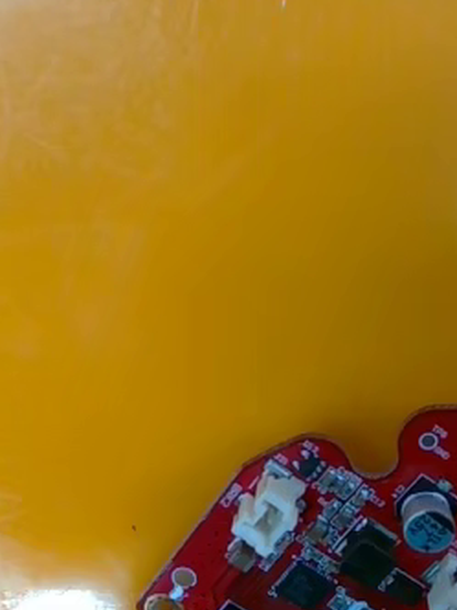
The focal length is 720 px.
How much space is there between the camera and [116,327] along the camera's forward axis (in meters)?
0.094

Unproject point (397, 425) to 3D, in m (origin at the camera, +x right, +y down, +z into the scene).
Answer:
(0.023, 0.017, 0.098)

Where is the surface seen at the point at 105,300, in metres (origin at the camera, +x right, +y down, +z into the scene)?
(-0.016, 0.000, 0.093)

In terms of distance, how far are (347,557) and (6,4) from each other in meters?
0.079

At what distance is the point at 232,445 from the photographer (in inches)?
3.86

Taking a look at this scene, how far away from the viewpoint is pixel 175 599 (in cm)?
9.9

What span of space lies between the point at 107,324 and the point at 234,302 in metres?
0.017

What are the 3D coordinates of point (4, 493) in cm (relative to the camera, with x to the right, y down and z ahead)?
(-3.1, 2.6, 9.9)

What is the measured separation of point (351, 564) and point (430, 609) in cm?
1.2

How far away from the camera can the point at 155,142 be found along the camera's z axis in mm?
89

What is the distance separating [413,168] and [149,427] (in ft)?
0.156

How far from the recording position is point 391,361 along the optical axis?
0.096m

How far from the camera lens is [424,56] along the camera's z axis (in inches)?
3.45

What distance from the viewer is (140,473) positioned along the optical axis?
0.324 ft

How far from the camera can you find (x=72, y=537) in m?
0.101

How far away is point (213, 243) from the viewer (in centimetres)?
9.2

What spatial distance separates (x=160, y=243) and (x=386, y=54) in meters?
0.035

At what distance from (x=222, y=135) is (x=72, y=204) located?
0.79 inches
